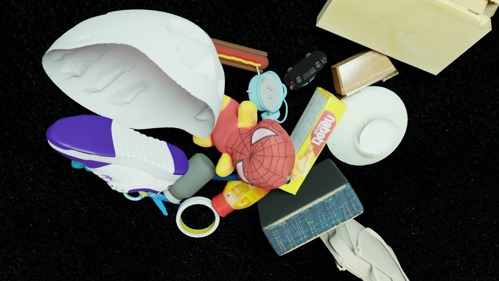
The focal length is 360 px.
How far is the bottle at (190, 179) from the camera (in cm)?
73.1
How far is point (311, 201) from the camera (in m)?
0.688
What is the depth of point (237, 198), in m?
0.732
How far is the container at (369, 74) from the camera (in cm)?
68.3
